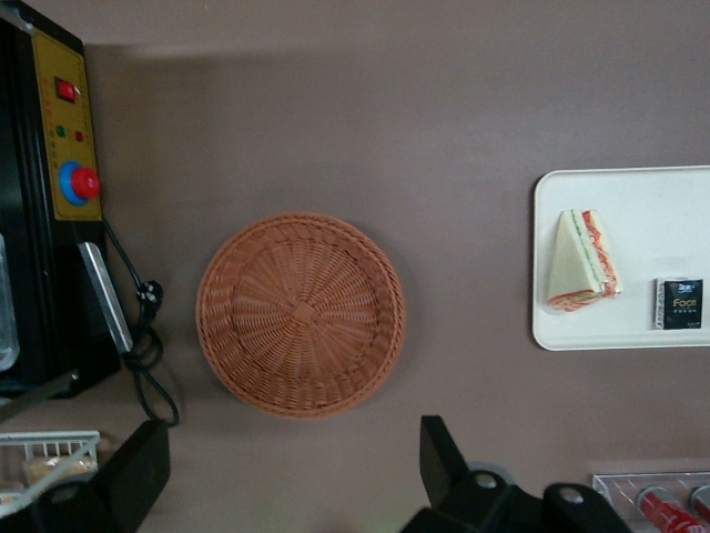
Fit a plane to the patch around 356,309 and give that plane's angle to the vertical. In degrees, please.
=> 86
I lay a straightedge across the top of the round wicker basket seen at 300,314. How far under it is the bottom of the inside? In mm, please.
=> 46
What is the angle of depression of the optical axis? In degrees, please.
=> 83
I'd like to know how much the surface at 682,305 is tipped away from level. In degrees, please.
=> 6
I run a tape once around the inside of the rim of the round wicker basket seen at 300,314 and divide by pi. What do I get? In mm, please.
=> 277
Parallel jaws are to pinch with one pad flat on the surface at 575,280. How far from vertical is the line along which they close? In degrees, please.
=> 73
